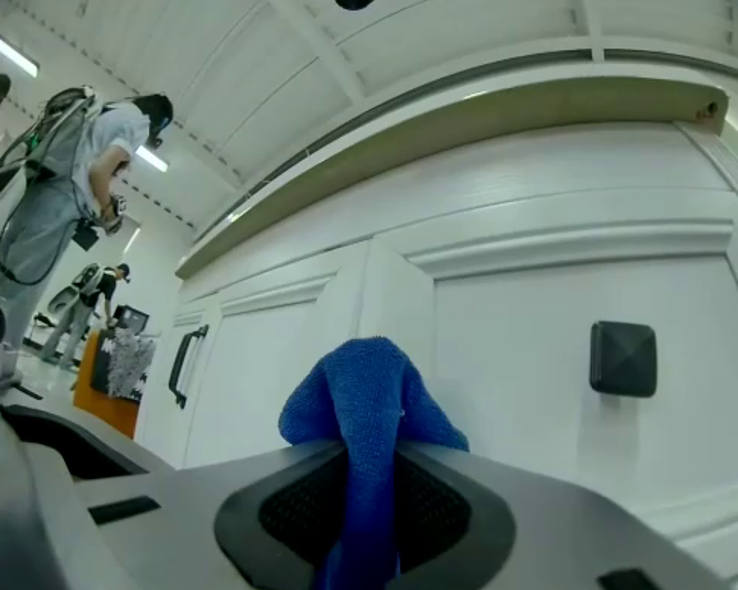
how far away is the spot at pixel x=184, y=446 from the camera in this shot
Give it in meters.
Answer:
About 0.215 m.
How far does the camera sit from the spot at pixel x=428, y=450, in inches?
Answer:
About 3.2 in.
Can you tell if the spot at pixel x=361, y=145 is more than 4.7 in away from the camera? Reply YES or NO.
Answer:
YES.
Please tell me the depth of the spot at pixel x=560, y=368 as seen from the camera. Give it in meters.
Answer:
About 0.085 m.
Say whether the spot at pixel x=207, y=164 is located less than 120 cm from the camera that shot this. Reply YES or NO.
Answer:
NO.
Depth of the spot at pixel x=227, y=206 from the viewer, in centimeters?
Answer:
About 300.5 cm.
